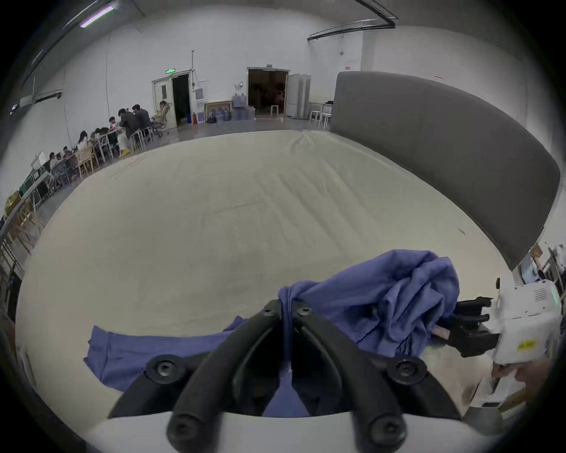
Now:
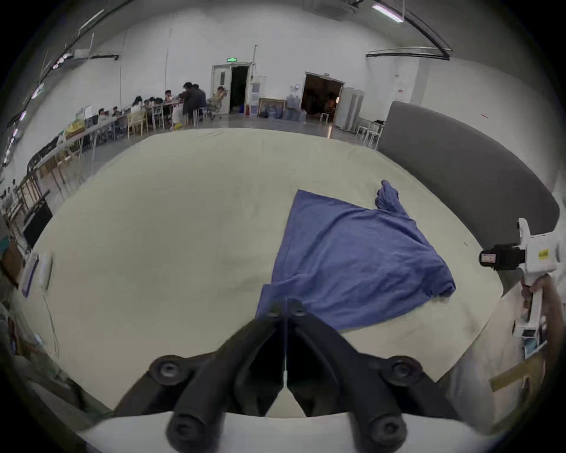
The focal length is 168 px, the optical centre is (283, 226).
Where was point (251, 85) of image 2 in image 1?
[194, 92]
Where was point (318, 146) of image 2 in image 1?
[253, 144]
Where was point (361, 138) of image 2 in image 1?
[315, 123]
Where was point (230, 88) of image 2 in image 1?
[173, 100]
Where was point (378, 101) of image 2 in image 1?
[326, 83]
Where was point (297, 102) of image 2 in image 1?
[244, 100]
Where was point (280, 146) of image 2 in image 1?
[202, 158]
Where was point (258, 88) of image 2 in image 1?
[202, 94]
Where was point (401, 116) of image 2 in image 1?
[350, 85]
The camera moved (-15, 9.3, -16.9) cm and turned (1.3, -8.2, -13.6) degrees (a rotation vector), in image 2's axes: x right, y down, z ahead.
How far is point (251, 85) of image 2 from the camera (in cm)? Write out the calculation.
Match in image 1: (194, 92)
Lens distortion: too large to triangulate
Depth ~ 461.9 cm
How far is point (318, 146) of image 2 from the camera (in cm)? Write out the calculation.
Match in image 1: (253, 144)
Lens distortion: too large to triangulate
Depth ~ 91.8 cm
